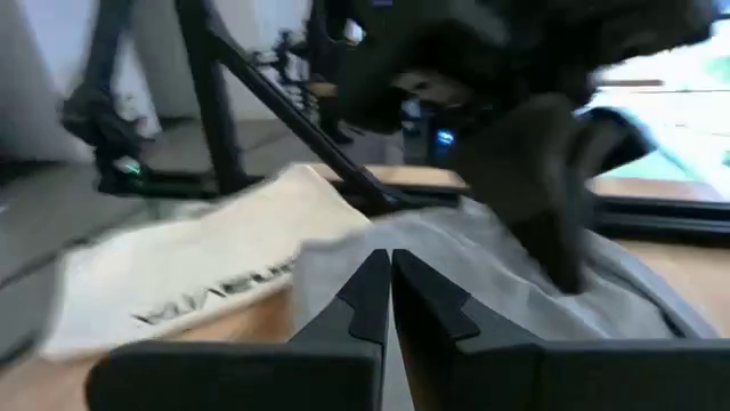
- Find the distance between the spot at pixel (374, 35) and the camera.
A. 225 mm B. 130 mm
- B
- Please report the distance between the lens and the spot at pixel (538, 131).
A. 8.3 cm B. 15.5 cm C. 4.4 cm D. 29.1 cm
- B
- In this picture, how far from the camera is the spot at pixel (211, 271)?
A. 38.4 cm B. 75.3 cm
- A
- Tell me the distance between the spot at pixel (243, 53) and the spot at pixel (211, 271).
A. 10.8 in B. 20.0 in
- A
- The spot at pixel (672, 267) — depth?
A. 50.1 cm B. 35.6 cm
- B
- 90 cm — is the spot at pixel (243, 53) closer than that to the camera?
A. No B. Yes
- B
